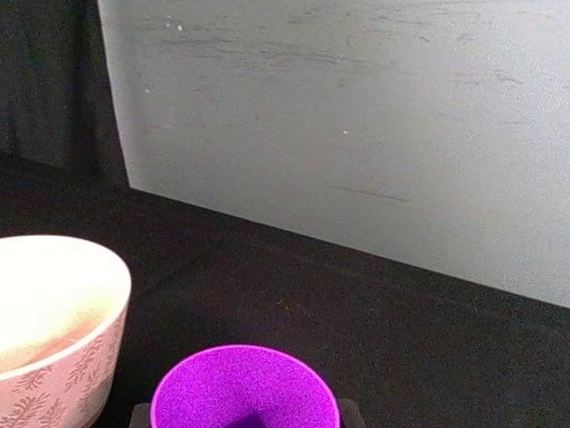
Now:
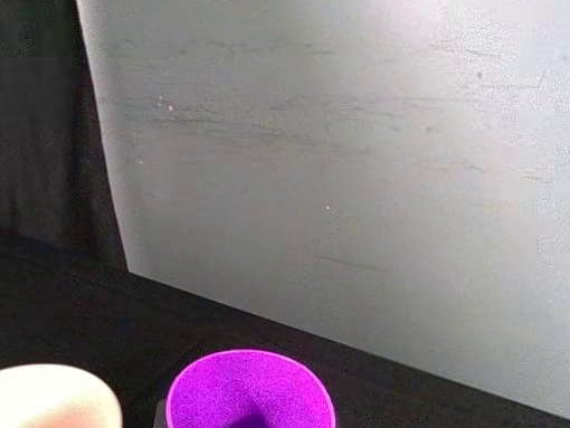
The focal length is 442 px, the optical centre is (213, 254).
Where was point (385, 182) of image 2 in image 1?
[408, 101]
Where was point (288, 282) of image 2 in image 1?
[300, 215]
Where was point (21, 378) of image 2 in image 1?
[15, 249]
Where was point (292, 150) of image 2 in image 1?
[309, 69]
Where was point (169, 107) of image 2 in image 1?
[178, 27]
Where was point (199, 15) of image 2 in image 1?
out of view
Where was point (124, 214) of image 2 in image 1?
[129, 148]
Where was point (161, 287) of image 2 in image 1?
[168, 202]
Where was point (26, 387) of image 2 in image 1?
[20, 260]
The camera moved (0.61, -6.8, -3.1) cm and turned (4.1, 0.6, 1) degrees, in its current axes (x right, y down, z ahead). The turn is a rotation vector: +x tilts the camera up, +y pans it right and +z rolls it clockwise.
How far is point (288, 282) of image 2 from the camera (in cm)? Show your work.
In image 1: (300, 215)
Lens distortion: small
Corrected for the turn = (300, 215) rotated by (-4.1, -0.6, -1) degrees = (294, 245)
Parallax in y = 245 - 282 = -37 px
Pixels from centre = 245 - 254 = -9 px
Depth = (focal length · move down - pixels from centre · move ahead) / parallax = (442 · (-6.8) - (-9) · (-3.1)) / (-37) = (-3005.6 - 27.9) / (-37) = -3033.5 / (-37) = 82.0 cm
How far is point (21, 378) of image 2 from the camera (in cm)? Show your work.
In image 1: (15, 249)
Lens distortion: small
Corrected for the turn = (15, 249) rotated by (-4.1, -0.6, -1) degrees = (9, 284)
Parallax in y = 284 - 378 = -94 px
Pixels from centre = 284 - 254 = 30 px
Depth = (focal length · move down - pixels from centre · move ahead) / parallax = (442 · (-6.8) - 30 · (-3.1)) / (-94) = (-3005.6 - (-93)) / (-94) = -2912.6 / (-94) = 31.0 cm
